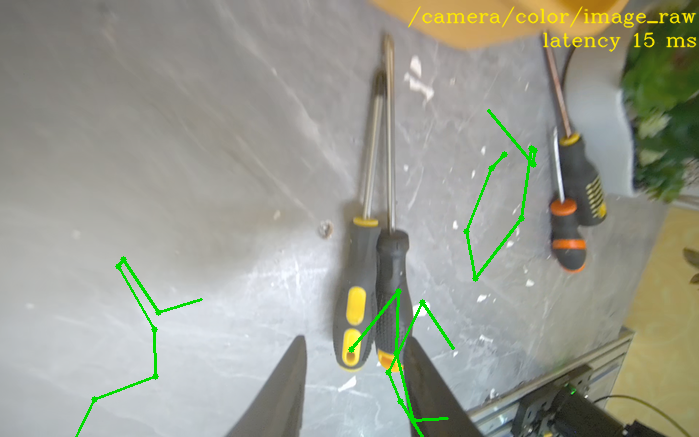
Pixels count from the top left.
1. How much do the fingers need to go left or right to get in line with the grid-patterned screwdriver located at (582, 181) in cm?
21.2 centimeters right
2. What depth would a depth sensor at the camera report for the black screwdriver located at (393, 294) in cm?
14.7 centimeters
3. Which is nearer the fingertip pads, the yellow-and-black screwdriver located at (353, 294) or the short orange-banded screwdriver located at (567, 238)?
The yellow-and-black screwdriver
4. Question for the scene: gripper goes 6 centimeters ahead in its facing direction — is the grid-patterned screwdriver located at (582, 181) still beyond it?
Yes
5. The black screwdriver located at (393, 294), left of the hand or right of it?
Right
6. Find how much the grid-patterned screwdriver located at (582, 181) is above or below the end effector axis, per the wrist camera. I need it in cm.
1.0 centimeters up
